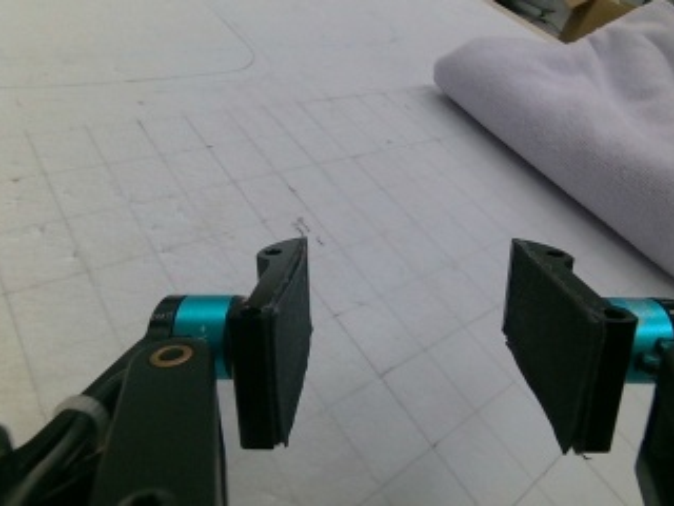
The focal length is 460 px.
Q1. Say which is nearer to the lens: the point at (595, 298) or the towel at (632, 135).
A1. Going with the point at (595, 298).

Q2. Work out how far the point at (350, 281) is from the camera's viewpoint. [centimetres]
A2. Looks like 16.1 cm.

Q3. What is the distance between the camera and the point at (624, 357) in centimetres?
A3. Close to 6.7 cm.

